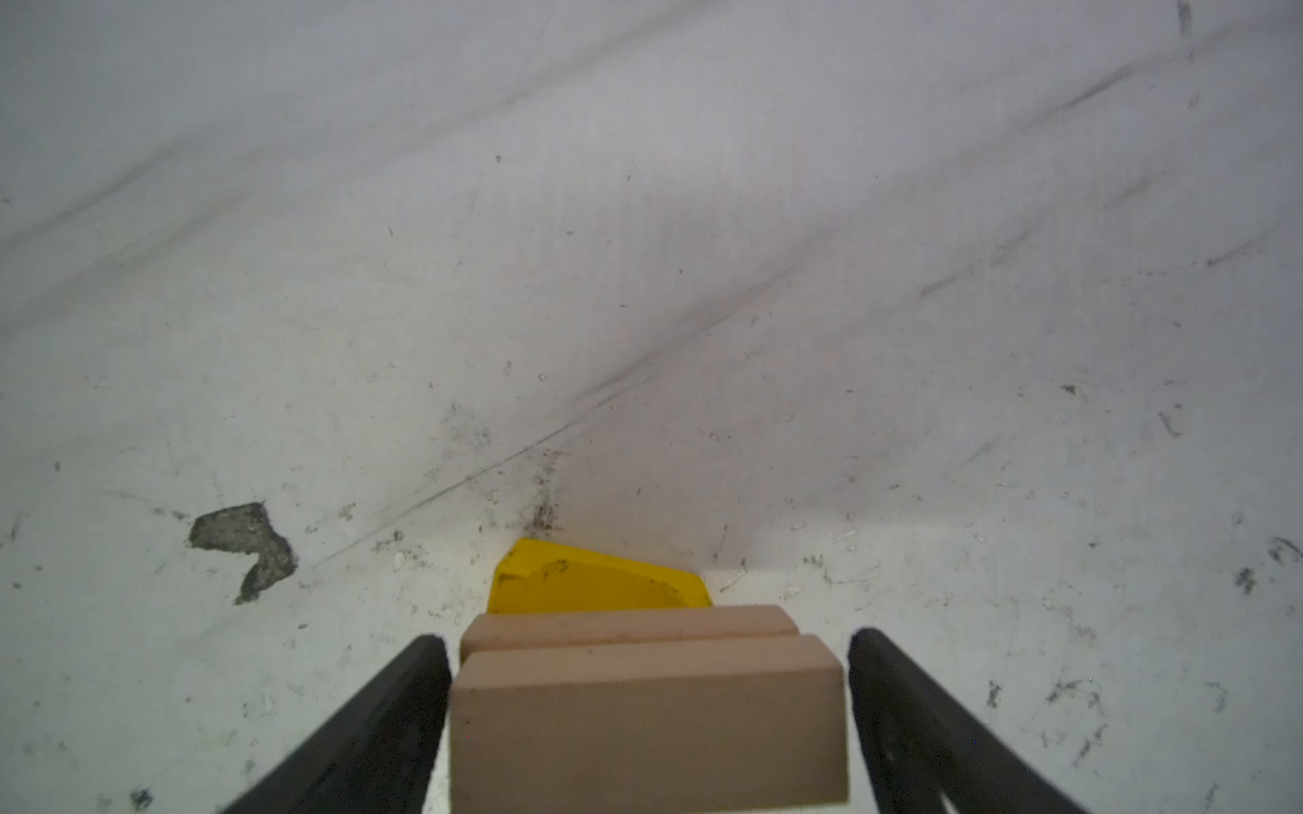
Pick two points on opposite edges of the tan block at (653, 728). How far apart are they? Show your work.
Physical size ~ 6.4 cm
Opposite edges: (450, 738), (845, 719)
Apparent size = sqrt((845 - 450)**2 + (738 - 719)**2) = 395 px
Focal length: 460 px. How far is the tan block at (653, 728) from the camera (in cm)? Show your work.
Distance = focal length * physical size / apparent size = 460 * 6.4 / 395 = 7.5 cm
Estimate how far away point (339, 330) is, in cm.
14.3
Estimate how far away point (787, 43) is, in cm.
15.5
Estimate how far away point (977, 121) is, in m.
0.157
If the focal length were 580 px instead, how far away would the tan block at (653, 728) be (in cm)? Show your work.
Distance = focal length * physical size / apparent size = 580 * 6.4 / 395 = 9.4 cm
